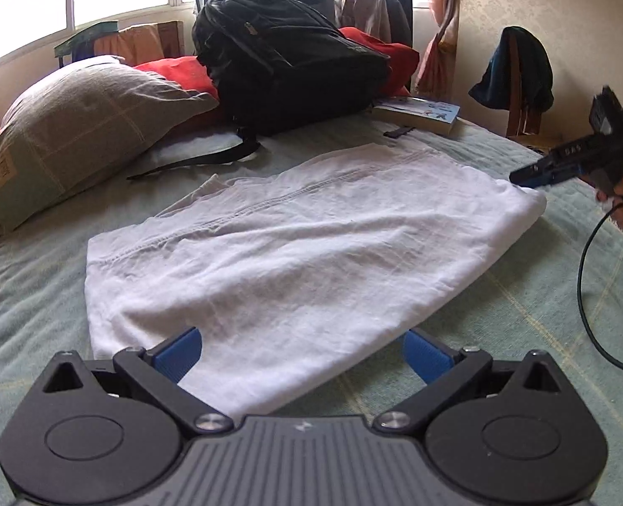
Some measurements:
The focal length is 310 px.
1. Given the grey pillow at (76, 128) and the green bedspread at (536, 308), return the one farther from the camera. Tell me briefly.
That's the grey pillow.
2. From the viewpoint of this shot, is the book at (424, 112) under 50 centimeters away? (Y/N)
N.
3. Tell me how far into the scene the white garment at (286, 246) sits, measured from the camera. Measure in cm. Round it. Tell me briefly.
The white garment at (286, 246) sits about 26 centimeters away.
